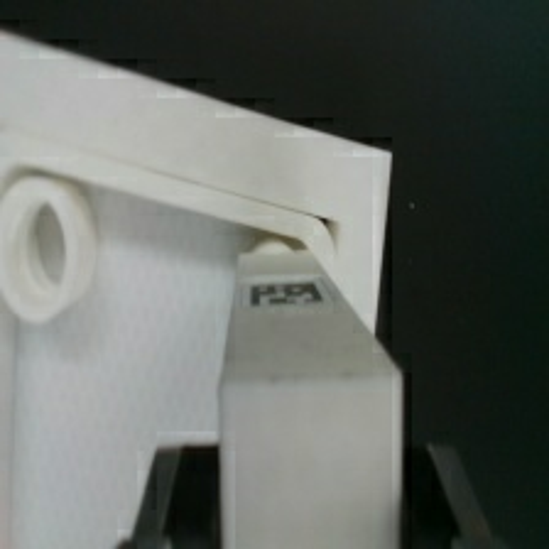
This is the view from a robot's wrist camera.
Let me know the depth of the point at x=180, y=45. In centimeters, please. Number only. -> 18.9
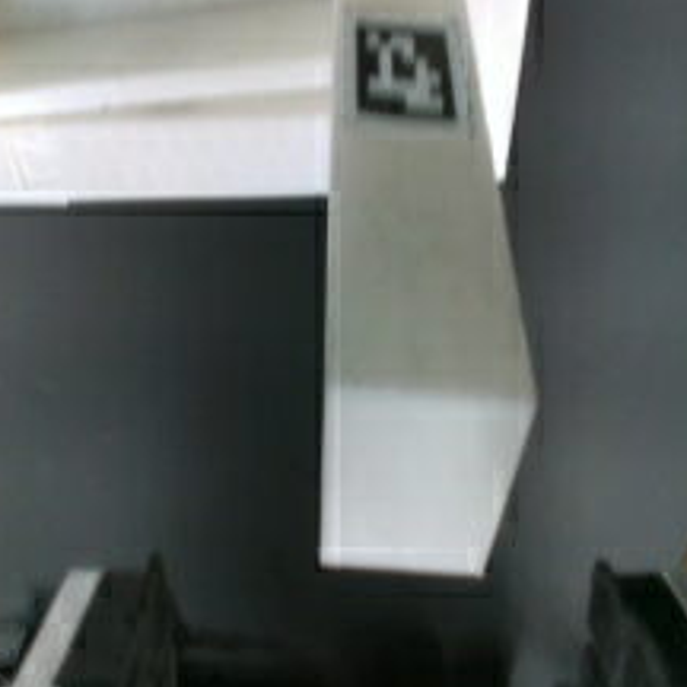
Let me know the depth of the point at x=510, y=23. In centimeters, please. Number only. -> 16.7
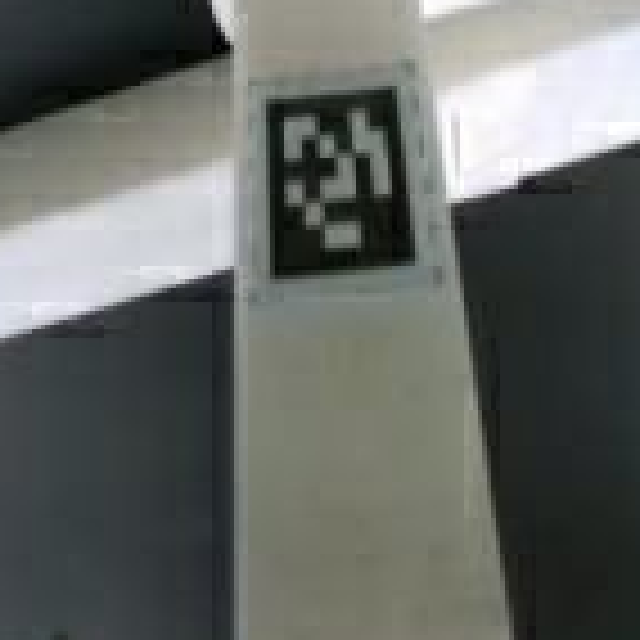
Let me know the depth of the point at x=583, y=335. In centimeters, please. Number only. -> 25.0
